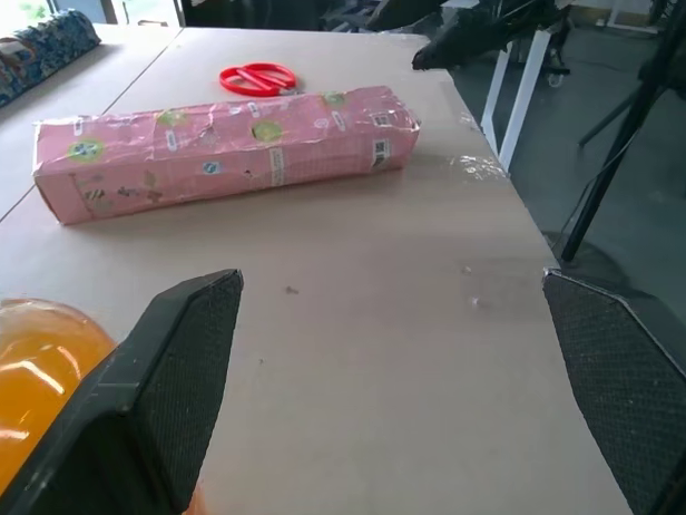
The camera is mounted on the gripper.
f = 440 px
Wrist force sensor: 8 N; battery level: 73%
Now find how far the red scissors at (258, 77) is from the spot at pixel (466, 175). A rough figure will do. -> The distance is about 0.26 m.
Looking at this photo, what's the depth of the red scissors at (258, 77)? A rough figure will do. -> I'd estimate 0.48 m.
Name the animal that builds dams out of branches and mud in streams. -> The beaver
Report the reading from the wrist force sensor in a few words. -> 8 N
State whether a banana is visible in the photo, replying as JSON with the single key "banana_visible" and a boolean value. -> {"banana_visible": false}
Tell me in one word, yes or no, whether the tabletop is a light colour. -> Yes
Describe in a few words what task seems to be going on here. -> Possibly gift wrapping
